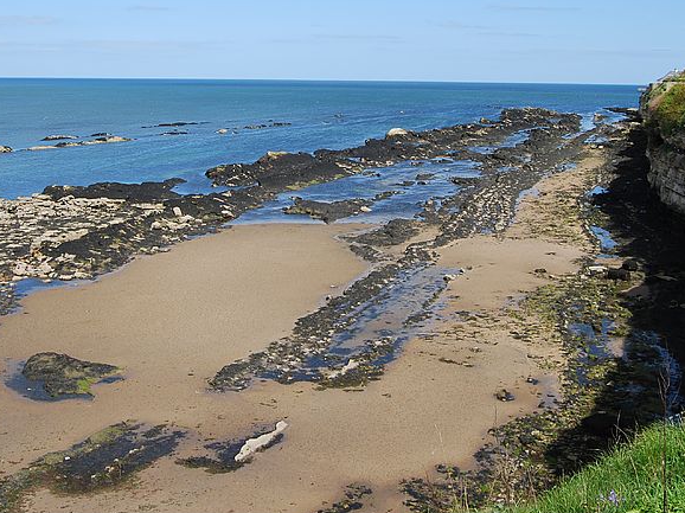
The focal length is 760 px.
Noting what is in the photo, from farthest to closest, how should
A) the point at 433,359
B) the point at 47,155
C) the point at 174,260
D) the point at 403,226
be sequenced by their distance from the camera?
the point at 47,155 → the point at 403,226 → the point at 174,260 → the point at 433,359

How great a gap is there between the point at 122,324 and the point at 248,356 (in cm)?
461

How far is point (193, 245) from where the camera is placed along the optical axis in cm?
3180

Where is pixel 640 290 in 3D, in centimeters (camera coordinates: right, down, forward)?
(930, 106, 2399)

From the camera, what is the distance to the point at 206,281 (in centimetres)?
2589

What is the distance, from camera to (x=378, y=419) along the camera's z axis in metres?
15.4

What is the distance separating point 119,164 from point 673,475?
58612 millimetres

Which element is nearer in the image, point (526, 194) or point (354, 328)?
point (354, 328)

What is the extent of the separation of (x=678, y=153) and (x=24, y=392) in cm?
2971

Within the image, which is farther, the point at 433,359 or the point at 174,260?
the point at 174,260

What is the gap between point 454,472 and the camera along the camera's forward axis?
13313mm

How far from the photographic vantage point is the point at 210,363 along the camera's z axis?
18310 millimetres

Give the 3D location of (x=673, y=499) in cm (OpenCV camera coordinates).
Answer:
(305, 223, 720)

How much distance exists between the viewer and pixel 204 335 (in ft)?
66.4

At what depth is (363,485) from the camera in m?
13.0

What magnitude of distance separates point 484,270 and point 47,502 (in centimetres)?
1780

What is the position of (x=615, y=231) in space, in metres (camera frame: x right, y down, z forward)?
(11.96, -1.11, 33.49)

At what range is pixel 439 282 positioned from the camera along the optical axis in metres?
25.5

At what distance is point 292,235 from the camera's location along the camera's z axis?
1344 inches

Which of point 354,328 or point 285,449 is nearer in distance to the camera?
point 285,449

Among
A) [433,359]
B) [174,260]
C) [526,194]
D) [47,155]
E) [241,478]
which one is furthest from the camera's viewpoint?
[47,155]

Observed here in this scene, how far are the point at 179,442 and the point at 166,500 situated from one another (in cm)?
209

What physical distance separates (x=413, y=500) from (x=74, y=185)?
42075 millimetres
